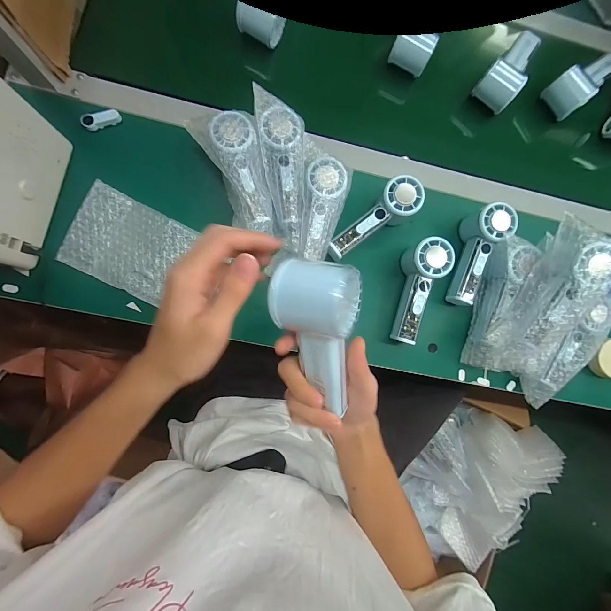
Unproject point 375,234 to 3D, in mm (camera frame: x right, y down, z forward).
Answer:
(115, -116, 474)

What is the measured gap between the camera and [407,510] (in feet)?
1.100

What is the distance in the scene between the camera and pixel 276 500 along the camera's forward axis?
0.306 metres

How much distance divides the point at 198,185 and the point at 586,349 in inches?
25.25

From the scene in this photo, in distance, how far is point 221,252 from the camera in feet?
0.705

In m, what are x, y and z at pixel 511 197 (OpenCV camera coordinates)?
(0.378, -0.198, 0.534)

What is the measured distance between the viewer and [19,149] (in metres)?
0.339

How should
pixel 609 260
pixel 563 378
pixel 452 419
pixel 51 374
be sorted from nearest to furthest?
pixel 609 260, pixel 563 378, pixel 51 374, pixel 452 419

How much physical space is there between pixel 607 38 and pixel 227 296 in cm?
108.7

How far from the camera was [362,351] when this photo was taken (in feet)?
0.835

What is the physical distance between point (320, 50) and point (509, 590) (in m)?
2.289

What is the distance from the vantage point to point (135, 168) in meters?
0.463

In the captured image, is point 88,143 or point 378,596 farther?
point 88,143

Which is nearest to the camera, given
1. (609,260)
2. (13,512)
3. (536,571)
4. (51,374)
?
(13,512)

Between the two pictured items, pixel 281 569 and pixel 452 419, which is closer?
pixel 281 569

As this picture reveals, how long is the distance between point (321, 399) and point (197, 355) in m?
0.117

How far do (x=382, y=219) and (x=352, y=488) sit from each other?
0.346 m

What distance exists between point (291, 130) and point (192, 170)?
0.188 m

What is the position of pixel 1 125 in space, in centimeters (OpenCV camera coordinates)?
(-32.5, -19.2, 31.5)

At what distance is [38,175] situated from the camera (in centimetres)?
37.1

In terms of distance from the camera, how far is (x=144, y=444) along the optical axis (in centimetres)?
50.4

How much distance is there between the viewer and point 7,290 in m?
0.393

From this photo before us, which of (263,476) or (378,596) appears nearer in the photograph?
(378,596)
